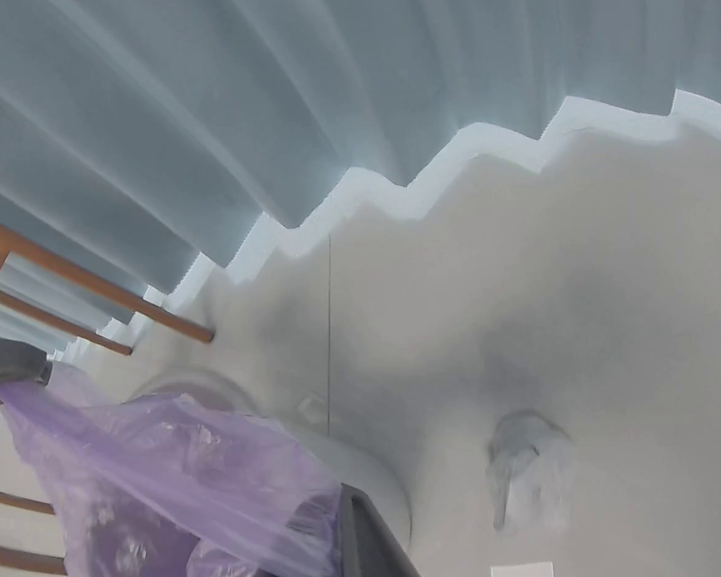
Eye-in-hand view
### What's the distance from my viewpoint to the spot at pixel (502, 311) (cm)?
36 centimetres

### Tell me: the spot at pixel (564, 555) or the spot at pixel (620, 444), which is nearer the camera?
The spot at pixel (564, 555)

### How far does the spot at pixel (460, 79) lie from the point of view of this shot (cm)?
43 centimetres

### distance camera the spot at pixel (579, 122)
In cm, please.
45 centimetres

